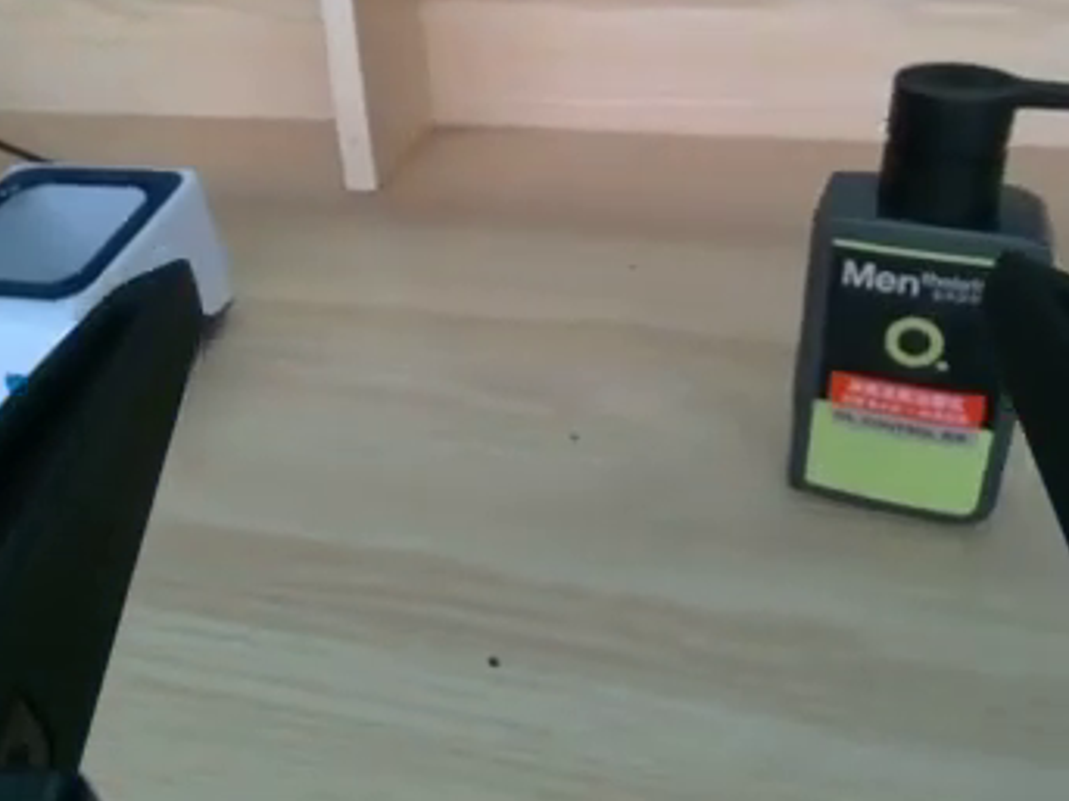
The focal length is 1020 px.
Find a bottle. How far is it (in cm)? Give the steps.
Pixel: (896, 412)
Opposite edges: (876, 507), (968, 68)
Apparent span = √((968 − 876)² + (507 − 68)²) = 449 px
Physical span ≈ 13.7 cm
Depth = focal length × physical span ÷ apparent span = 1020 × 13.7 ÷ 449 = 31.1 cm
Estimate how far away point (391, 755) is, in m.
0.26
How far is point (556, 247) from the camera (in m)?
0.49
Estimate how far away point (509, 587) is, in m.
0.30
